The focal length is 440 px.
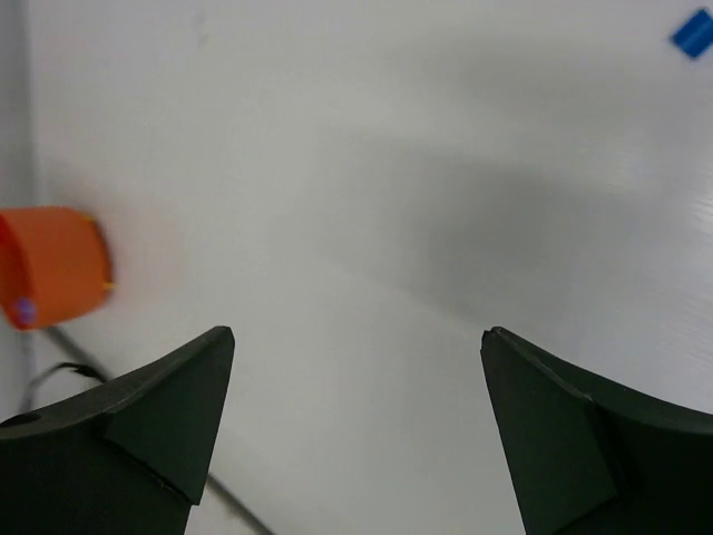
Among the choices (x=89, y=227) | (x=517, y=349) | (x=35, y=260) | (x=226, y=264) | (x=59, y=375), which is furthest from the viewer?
(x=59, y=375)

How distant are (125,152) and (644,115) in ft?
1.651

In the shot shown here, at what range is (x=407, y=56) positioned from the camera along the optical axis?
0.284 metres

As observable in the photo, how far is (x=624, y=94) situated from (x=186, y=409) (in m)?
0.245

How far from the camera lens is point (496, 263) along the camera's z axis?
277 millimetres

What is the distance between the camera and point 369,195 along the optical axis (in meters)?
0.321

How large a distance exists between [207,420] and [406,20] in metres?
0.266

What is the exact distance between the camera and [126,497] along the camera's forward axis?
0.081 metres

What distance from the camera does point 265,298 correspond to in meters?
0.408

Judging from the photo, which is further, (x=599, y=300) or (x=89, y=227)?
(x=89, y=227)

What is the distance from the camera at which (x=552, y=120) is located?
0.796ft

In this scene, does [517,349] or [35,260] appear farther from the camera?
[35,260]

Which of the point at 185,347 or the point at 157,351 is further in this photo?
the point at 157,351

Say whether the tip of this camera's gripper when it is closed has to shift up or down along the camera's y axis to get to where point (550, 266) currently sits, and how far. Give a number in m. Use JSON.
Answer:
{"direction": "up", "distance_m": 0.025}

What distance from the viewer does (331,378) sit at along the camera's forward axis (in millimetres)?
380

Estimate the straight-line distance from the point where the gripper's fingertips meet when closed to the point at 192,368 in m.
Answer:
0.055

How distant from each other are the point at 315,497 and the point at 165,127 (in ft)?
1.310

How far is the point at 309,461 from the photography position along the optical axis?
1.372 ft

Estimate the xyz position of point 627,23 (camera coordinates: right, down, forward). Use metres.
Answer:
(0.131, -0.124, 0.215)

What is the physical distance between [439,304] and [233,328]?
0.234 m

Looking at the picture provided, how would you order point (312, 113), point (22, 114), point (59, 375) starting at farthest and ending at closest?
point (59, 375), point (22, 114), point (312, 113)

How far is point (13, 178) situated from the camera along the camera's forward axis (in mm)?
679

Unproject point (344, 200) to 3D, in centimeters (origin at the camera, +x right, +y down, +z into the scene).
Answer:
(-1.5, -5.6, 33.5)

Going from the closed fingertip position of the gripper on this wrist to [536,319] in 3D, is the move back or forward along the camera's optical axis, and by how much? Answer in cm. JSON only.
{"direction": "forward", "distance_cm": 12.1}

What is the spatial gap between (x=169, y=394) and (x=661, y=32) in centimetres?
26.0

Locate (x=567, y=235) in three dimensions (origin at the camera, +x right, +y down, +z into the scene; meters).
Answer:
(0.116, -0.021, 0.250)

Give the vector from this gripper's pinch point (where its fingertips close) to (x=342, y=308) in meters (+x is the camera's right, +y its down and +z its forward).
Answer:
(-0.015, 0.007, 0.207)
